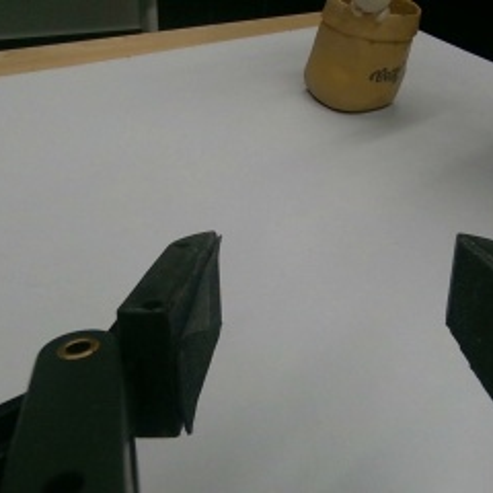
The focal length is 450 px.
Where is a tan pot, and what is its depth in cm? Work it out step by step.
Position in the image: (356, 64)
Edges: (317, 38), (405, 65)
Size in the image = sqrt((405 - 317)^2 + (65 - 38)^2) = 92 px
Real size ≈ 7.4 cm
Depth = focal length * real size / size in the image = 450 * 7.4 / 92 = 36.2 cm
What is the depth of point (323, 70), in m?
0.355
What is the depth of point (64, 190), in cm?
24.6
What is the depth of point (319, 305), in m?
0.214
